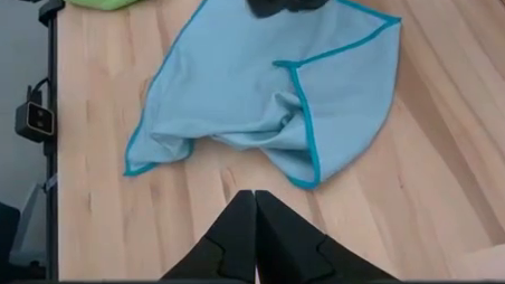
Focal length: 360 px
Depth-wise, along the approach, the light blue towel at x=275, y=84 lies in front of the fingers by thirteen inches.
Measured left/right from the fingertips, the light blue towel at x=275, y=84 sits two inches to the right.
